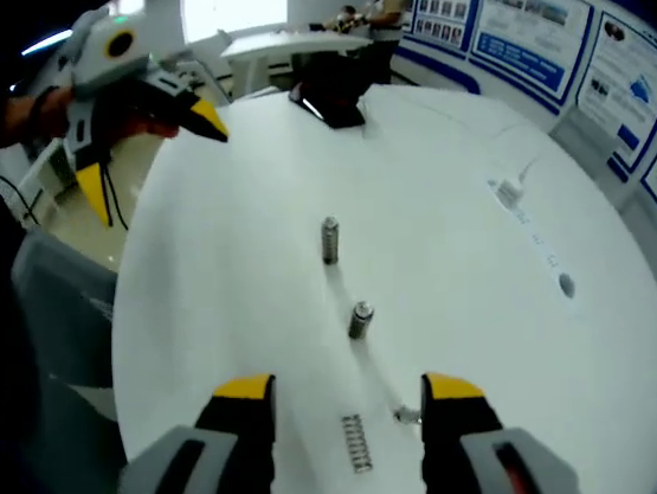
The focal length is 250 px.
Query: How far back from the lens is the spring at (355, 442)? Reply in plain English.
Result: Approximately 15.4 centimetres.
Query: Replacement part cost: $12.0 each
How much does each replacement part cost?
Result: $12.0 each
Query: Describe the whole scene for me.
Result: A large white table holds several small metal pieces, including a coil, with a white power strip off to the right. Black and yellow gripper jaws show at the bottom, and a hand holds another similar gripper at the upper left. Behind the table are blue and white posters on the wall and another white table.
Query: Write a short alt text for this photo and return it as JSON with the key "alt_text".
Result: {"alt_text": "Small metal parts standing and lying on a white table, seen between yellow-tipped gripper jaws"}
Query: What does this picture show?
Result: It shows a white table with a few small metal parts on it, viewed from a gripper with black and yellow jaws.
